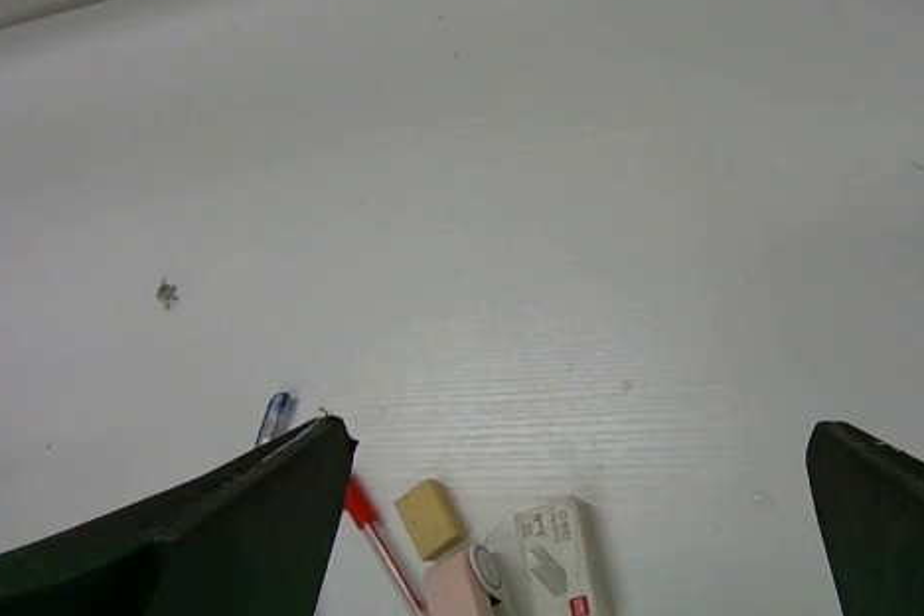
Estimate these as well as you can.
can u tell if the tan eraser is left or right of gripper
left

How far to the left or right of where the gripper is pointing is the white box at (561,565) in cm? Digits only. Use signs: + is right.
-0.6

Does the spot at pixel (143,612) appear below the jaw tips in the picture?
yes

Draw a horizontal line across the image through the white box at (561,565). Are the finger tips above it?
yes

